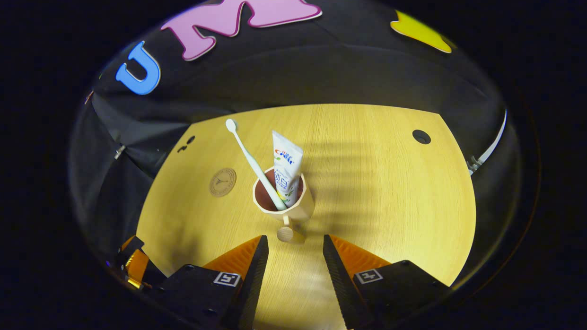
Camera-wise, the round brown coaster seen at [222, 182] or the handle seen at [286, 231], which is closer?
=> handle
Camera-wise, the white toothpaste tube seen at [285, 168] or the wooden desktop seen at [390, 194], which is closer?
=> white toothpaste tube
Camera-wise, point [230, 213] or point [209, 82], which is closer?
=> point [230, 213]
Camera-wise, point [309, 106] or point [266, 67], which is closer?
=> point [266, 67]
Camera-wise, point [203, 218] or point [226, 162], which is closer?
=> point [203, 218]
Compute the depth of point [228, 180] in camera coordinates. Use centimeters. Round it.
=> 38
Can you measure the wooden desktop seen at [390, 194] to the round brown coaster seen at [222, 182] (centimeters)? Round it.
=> 40
